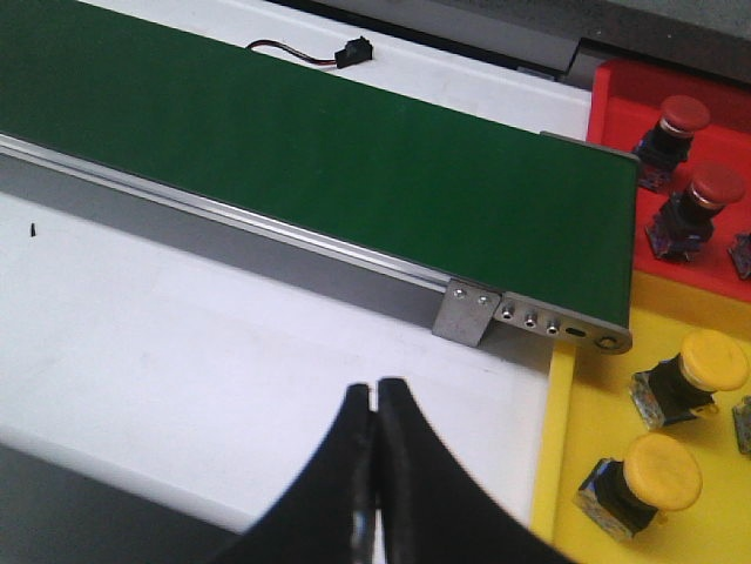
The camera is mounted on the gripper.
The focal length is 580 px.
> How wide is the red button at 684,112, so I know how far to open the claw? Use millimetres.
36 millimetres
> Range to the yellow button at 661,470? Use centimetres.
29.0 centimetres
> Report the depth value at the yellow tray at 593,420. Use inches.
15.0 inches
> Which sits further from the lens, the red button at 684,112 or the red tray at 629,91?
The red tray
